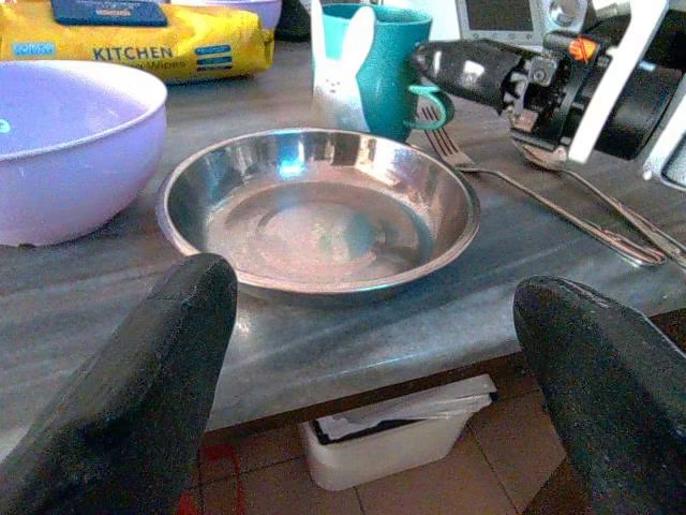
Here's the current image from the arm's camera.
1. Tell me the distance between the camera and the spoon at <637, 219>. Answer in centimetres.
25.9 centimeters
2. Give an estimate of the distance between the spoon at <637, 219> and the fork at <551, 205>. Answer in centimetres.
5.1 centimeters
3. What's the camera depth reading for the fork at <551, 205> (centimetres)?
26.5 centimeters
4. distance from camera to the steel bowl at <323, 205> (centimetres)?
25.1 centimeters
5. Say the depth of the spot at <612, 317>. Answer in centimetres.
7.4 centimeters
